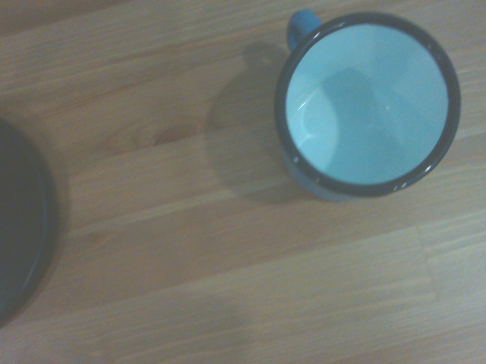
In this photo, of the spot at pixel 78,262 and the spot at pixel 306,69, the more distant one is the spot at pixel 78,262.
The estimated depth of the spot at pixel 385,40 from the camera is 24.1 cm.
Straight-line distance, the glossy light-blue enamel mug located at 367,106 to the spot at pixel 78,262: 21.5 cm.
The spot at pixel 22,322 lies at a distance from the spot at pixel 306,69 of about 24.3 cm.
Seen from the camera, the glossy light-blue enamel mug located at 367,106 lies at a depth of 29.5 cm.
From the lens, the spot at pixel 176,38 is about 32.3 cm away.
